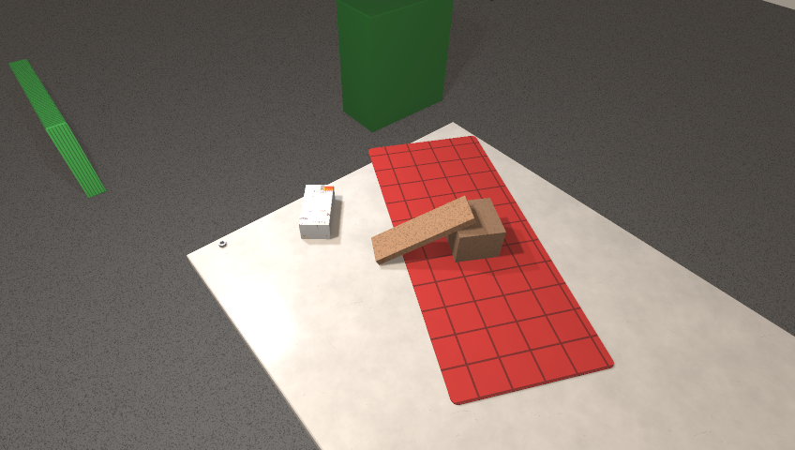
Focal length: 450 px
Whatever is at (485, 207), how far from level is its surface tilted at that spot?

0 deg.

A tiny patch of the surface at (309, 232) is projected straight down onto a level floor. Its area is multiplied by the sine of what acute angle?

0 deg.

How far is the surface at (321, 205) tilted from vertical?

90 deg.

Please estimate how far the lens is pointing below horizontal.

46 deg.

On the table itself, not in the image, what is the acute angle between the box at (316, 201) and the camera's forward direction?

3 deg.

